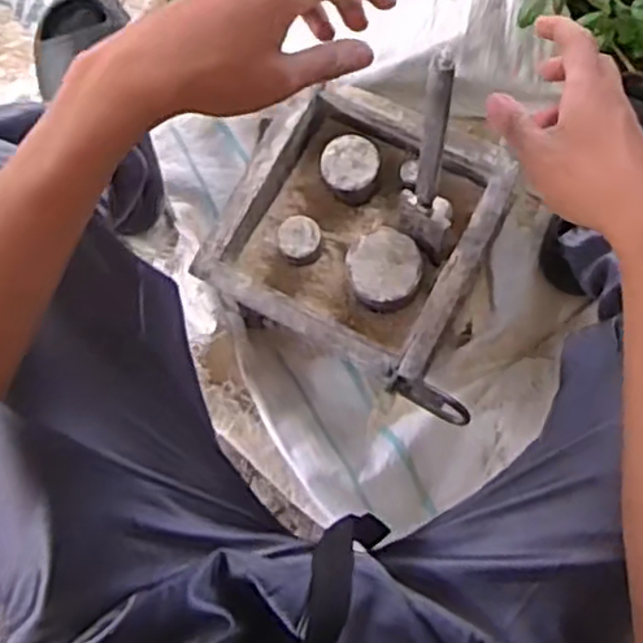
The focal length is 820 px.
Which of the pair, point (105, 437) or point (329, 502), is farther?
point (329, 502)

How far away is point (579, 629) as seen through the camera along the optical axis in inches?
18.30

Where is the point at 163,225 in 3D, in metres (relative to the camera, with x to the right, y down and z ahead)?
(-0.179, -0.111, 0.946)

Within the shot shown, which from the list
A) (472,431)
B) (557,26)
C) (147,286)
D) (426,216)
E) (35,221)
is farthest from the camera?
(472,431)

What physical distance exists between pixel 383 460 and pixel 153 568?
1.163 feet

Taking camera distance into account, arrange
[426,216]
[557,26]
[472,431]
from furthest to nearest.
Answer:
[472,431], [426,216], [557,26]

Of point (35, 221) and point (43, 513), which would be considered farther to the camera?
point (43, 513)

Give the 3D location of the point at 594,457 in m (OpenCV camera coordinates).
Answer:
(0.158, 0.078, 0.470)

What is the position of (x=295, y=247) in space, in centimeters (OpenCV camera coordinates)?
(-2.4, -7.4, 80.9)

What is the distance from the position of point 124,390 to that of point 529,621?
275 mm

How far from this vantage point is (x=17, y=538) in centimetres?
49.2

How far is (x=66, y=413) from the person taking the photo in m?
0.485

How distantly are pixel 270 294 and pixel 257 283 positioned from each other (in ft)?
0.060

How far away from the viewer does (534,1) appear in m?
0.819

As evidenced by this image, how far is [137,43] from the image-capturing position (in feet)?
1.215

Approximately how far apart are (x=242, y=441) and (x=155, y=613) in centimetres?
38.1

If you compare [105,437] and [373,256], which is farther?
[373,256]

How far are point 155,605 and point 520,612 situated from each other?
211mm

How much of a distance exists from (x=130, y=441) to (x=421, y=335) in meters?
0.337

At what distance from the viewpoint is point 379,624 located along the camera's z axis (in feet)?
1.635

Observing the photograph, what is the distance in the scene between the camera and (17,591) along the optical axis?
51.2 centimetres

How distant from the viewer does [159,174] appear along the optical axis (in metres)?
0.933

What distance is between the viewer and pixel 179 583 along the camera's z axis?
49.9 centimetres
